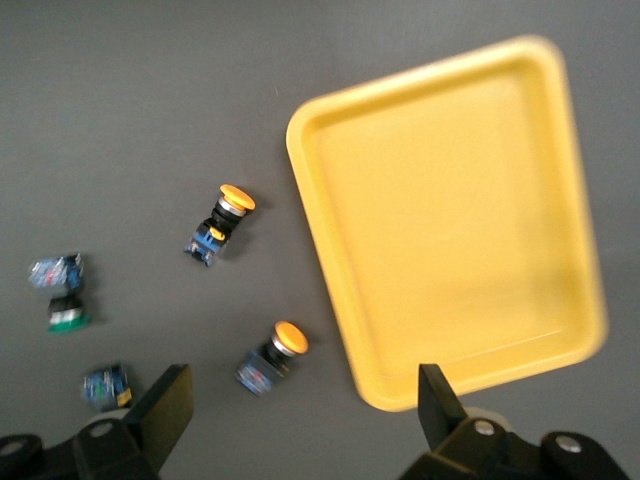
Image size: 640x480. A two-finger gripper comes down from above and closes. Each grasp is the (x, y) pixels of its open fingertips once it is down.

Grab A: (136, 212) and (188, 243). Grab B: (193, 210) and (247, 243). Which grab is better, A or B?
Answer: B

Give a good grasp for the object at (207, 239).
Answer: [[201, 209], [243, 236]]

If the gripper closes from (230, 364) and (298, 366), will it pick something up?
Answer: Yes

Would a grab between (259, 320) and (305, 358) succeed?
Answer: Yes

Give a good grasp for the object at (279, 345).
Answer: [[248, 341], [291, 374]]

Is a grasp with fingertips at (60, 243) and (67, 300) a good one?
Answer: No

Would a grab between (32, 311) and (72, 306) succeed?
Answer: No

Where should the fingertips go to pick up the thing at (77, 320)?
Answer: [[24, 277], [97, 270]]

